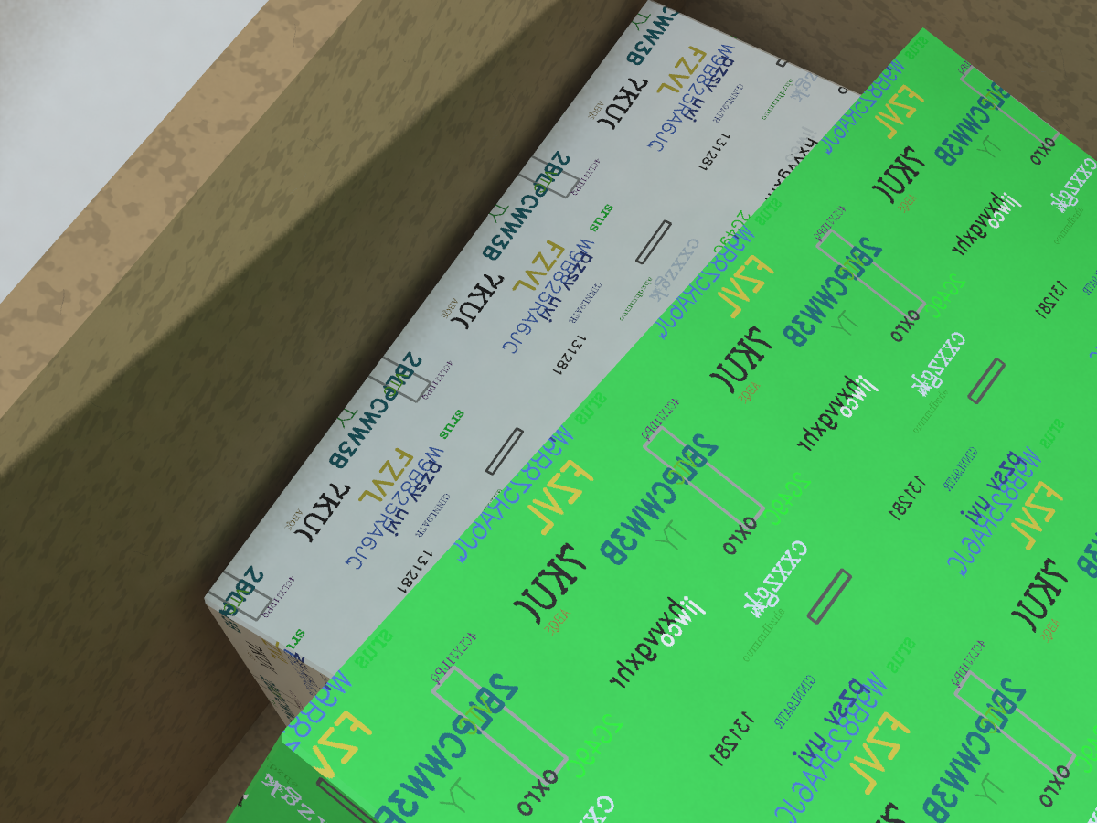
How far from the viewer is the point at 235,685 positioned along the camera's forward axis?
23.03 inches

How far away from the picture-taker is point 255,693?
1.974 ft

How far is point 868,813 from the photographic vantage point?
0.384m

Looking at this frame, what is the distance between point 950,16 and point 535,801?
0.251 metres

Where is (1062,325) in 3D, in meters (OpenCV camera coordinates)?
(0.091, -0.015, 0.461)

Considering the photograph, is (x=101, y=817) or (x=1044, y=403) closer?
(x=1044, y=403)

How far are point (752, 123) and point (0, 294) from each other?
219 mm

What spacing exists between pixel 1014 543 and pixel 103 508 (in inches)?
6.29

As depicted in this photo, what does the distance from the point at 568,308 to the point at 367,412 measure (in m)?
0.047

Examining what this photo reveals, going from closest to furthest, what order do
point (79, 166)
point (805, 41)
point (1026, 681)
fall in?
point (1026, 681) < point (805, 41) < point (79, 166)

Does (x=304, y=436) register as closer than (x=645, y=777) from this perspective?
No

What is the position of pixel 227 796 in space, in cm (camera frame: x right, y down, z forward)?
(-7.5, 9.0, 60.5)

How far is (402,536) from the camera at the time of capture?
52.0cm

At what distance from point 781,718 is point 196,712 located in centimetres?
21.5

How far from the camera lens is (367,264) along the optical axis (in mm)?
514

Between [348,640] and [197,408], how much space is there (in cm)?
6.3

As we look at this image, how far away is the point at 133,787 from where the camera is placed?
1.839 feet

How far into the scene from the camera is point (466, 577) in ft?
1.249

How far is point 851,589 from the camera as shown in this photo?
1.336 ft

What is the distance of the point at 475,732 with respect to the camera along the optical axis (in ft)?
1.201

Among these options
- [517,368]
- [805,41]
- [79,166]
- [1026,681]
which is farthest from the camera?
[79,166]

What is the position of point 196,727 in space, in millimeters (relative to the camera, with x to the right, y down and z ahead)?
(-78, 70, 576)

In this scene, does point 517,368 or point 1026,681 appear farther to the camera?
point 517,368
